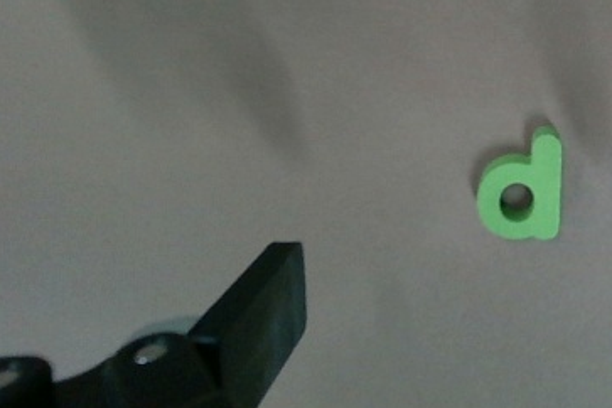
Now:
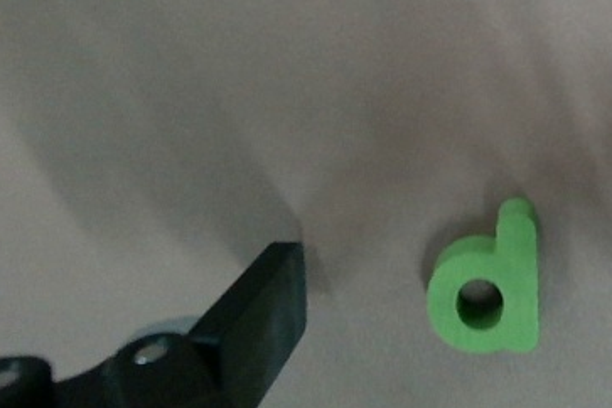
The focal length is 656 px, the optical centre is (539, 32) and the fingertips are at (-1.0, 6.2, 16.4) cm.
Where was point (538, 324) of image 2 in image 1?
[559, 218]
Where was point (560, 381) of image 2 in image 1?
[573, 265]
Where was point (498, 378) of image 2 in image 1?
[525, 261]
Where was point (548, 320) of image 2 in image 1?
[567, 216]
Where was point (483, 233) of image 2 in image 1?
[521, 151]
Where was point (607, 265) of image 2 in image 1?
out of view
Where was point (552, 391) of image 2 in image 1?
[566, 271]
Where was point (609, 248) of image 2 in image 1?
out of view
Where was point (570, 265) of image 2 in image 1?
[585, 176]
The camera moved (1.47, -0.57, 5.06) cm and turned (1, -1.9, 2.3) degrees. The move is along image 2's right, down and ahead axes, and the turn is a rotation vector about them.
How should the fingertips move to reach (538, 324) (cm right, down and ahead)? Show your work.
Match in image 1: (559, 218)
Lens distortion: small
Without the rotation = (559, 218) rotated by (-1, 1.9, -2.3) degrees = (589, 229)
Disparity in y = 229 − 324 = -95 px
Pixels from centre = 229 − 32 = 197 px
Depth = (focal length × move down − pixels from centre × move ahead) / disparity = (656 × (-0.57) − 197 × 5.06) / (-95) = (-373.92 − 996.82) / (-95) = -1370.74 / (-95) = 14.4 cm
Right of the camera = (x − centre x) × depth / focal length = (538 − 539) × 14.4 / 656 = 0.0 cm
Down from the camera = (y − centre y) × depth / focal length = (324 − 32) × 14.4 / 656 = 6.4 cm
From the fingertips = (right, down, depth) − fingertips = (0.0, 6.4, 14.4) − (-1.0, 6.2, 16.4) = (1.0, 0.2, -2.0) cm
Would closing now pinch that exact spot? yes
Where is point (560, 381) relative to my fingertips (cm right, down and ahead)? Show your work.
Match in image 1: (573, 265)
Lens distortion: small
Without the rotation = (573, 265) rotated by (-1, 1.9, -2.3) degrees = (605, 277)
Disparity in y = 277 − 381 = -104 px
Pixels from centre = 277 − 32 = 245 px
Depth = (focal length × move down − pixels from centre × move ahead) / disparity = (656 × (-0.57) − 245 × 5.06) / (-104) = (-373.92 − 1239.7) / (-104) = -1613.62 / (-104) = 15.5 cm
Right of the camera = (x − centre x) × depth / focal length = (560 − 539) × 15.5 / 656 = 0.5 cm
Down from the camera = (y − centre y) × depth / focal length = (381 − 32) × 15.5 / 656 = 8.2 cm
From the fingertips = (right, down, depth) − fingertips = (0.5, 8.2, 15.5) − (-1.0, 6.2, 16.4) = (1.5, 2.0, -0.9) cm
Would closing now pinch that exact spot? no
